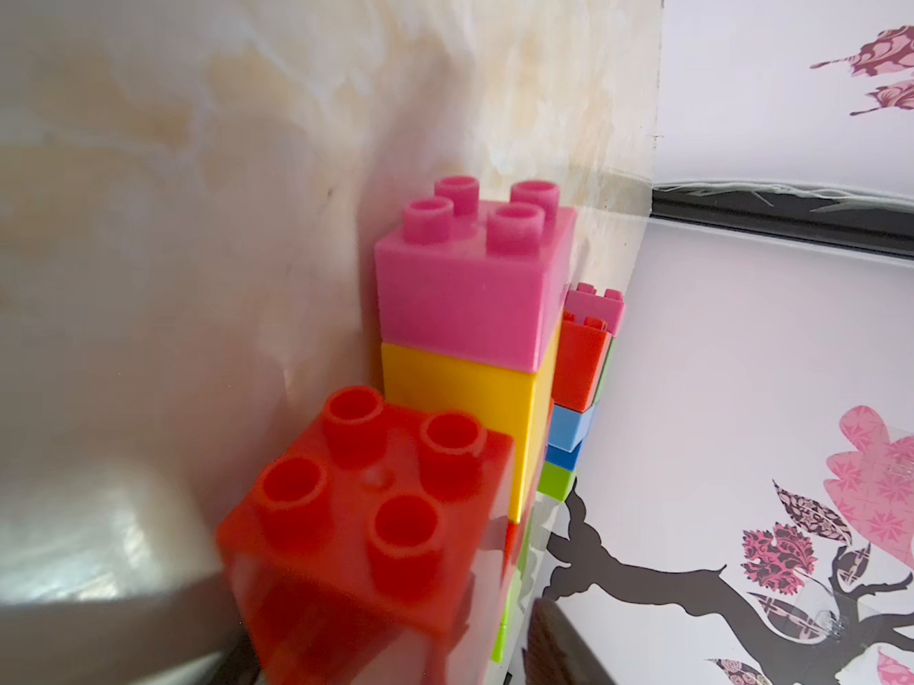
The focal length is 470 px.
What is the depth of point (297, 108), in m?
0.07
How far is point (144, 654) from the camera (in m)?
0.07
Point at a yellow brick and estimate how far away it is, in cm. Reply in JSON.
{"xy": [431, 381], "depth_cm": 9.8}
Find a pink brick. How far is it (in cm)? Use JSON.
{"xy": [473, 260], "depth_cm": 8.1}
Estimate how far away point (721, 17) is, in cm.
34.3
